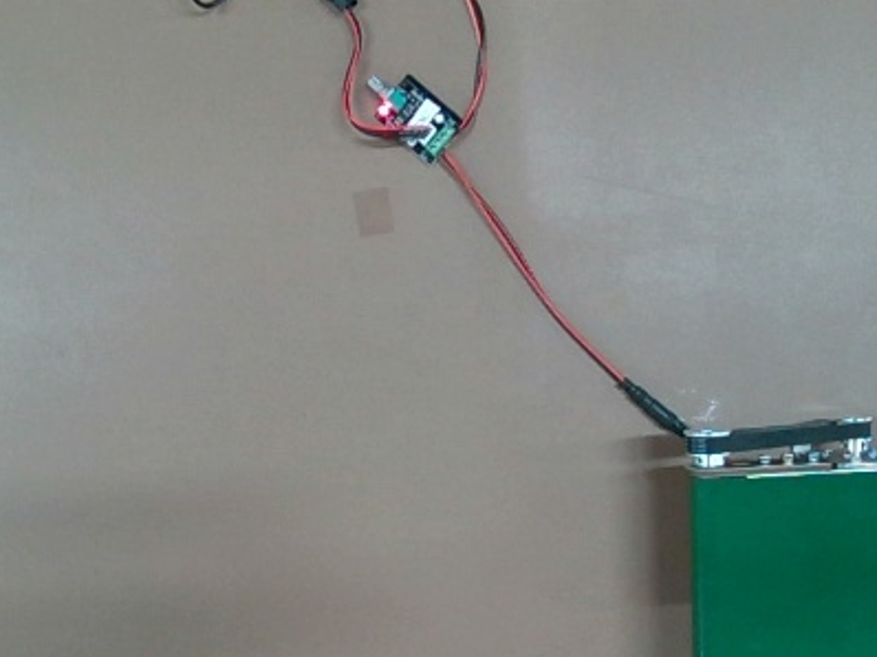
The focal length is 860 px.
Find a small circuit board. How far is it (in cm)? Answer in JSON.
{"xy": [408, 106], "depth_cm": 55.0}
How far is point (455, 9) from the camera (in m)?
0.548
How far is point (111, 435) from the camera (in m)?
0.593
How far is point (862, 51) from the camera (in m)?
0.538
